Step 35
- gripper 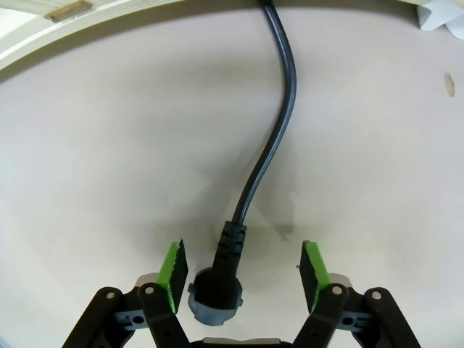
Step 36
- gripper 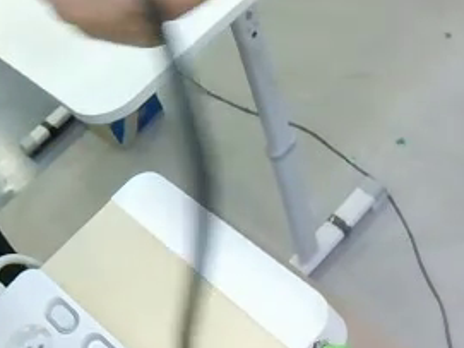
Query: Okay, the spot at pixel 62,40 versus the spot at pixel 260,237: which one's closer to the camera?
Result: The spot at pixel 62,40
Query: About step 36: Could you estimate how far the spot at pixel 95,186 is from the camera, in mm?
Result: Around 1803 mm
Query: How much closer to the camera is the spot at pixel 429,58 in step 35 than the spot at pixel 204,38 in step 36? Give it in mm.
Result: 606 mm
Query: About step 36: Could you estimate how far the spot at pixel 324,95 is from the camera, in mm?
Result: Around 1807 mm
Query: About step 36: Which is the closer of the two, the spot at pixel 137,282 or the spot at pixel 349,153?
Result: The spot at pixel 137,282
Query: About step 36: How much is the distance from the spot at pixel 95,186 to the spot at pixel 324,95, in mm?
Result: Around 730 mm
